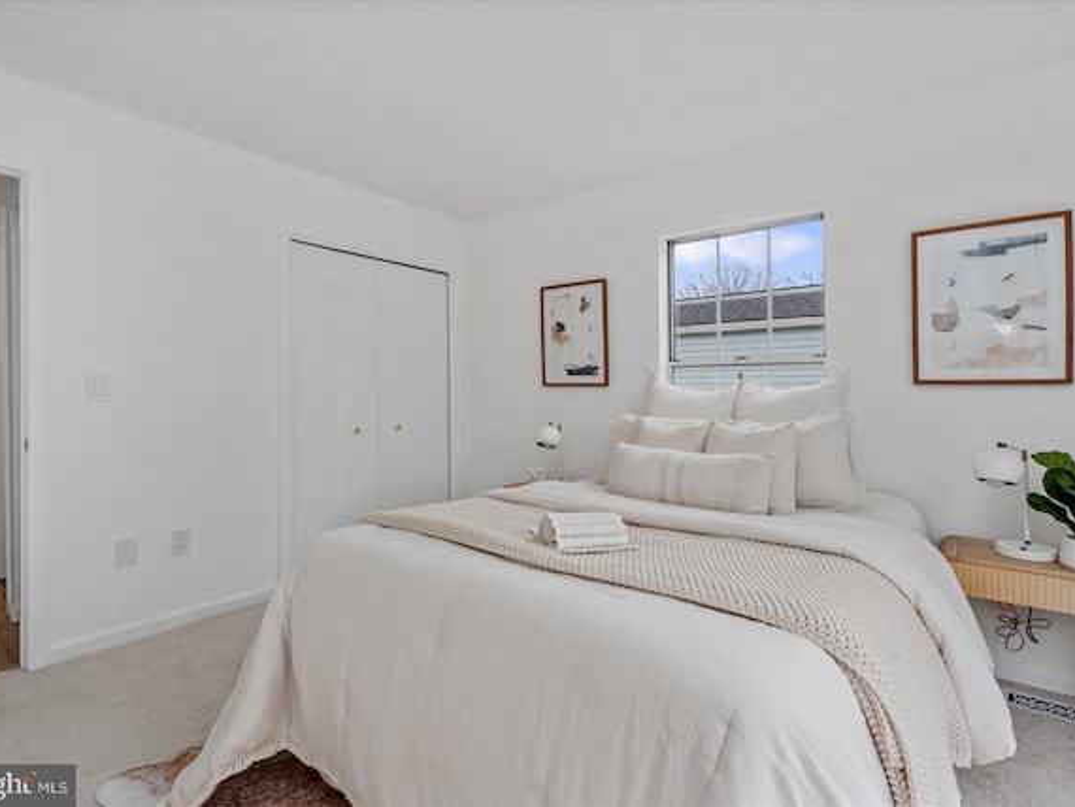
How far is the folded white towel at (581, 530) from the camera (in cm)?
181.6
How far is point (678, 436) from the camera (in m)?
2.82
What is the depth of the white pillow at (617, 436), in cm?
306.8
